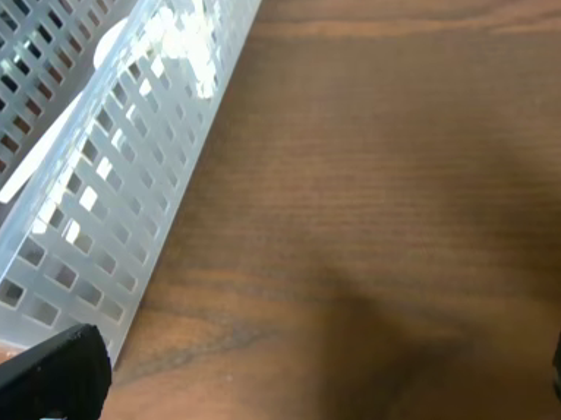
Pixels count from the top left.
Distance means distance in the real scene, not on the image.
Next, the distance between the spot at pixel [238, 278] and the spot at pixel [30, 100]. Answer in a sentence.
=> As the crow flies, the spot at pixel [238, 278] to the spot at pixel [30, 100] is 18.1 centimetres.
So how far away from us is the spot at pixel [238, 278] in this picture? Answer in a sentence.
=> The depth of the spot at pixel [238, 278] is 22.1 centimetres.
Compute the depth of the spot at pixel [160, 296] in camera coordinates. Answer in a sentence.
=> The camera depth at the spot at pixel [160, 296] is 22.6 centimetres.
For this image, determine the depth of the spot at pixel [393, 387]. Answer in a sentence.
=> Judging by eye, the spot at pixel [393, 387] is 18.3 centimetres from the camera.
